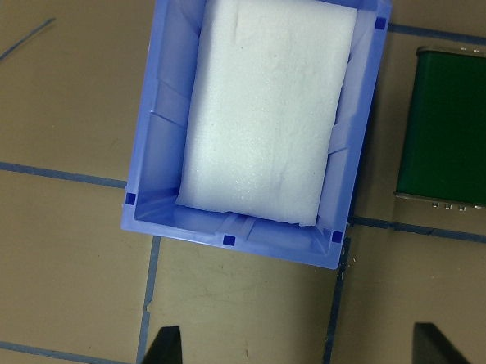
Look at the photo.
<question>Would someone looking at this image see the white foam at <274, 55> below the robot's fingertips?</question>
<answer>No.</answer>
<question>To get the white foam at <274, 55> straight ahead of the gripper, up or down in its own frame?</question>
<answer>You'd move up.</answer>
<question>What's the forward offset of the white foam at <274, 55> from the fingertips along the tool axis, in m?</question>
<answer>Still 0.299 meters.</answer>
